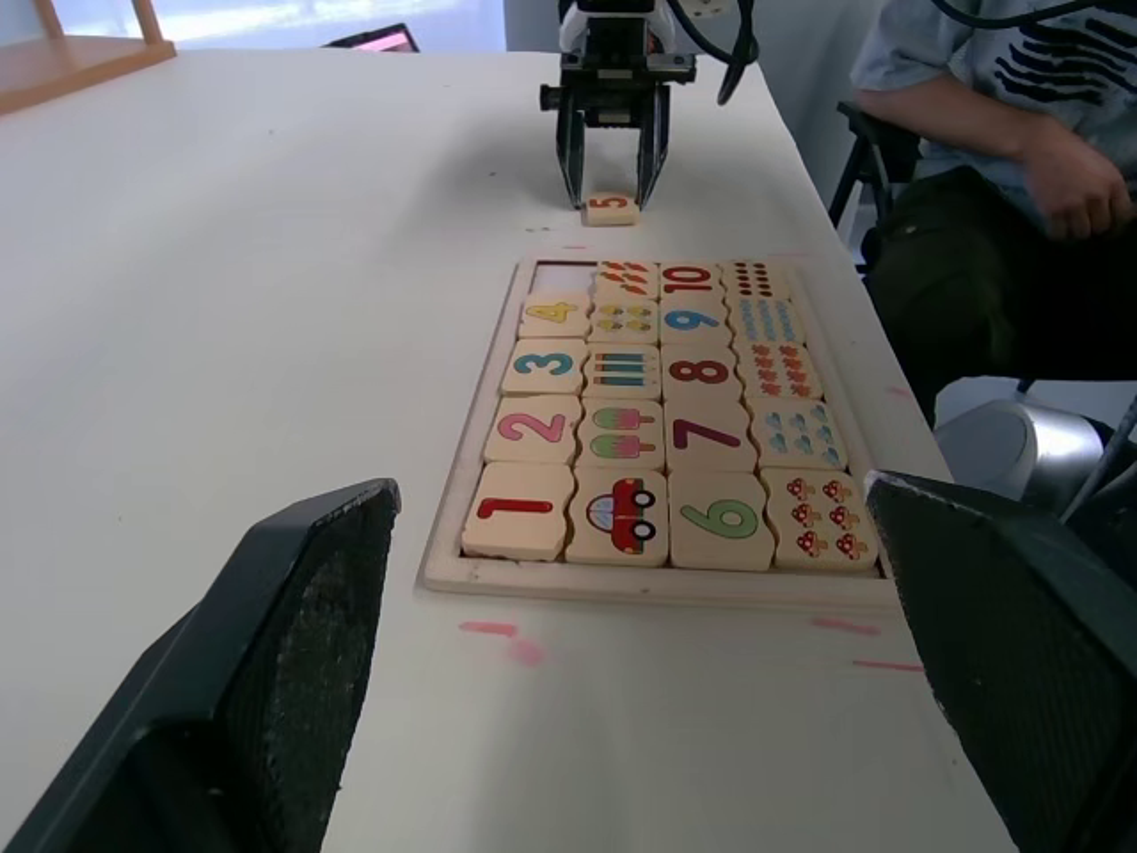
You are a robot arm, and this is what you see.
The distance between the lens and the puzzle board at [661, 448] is 223 millimeters.
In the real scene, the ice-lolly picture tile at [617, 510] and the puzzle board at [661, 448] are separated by 31 millimeters, point to point.
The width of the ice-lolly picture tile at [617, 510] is 28 millimeters.
